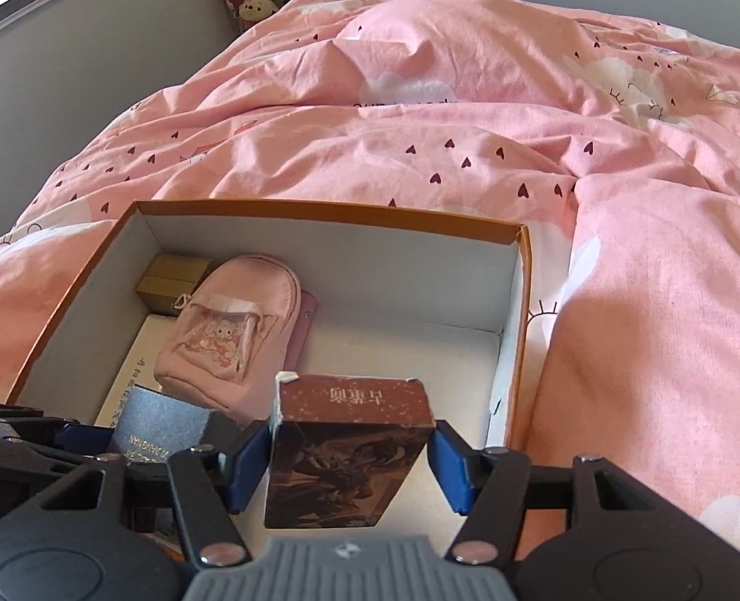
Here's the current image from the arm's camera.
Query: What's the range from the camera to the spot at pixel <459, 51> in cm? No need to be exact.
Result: Approximately 48 cm
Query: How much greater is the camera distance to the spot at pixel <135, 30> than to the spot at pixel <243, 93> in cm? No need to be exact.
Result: Approximately 68 cm
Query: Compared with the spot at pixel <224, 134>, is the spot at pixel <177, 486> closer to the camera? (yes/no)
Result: Yes
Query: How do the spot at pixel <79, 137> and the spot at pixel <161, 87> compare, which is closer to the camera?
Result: The spot at pixel <79, 137>
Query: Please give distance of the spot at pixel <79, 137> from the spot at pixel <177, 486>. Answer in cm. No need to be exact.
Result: Approximately 162 cm
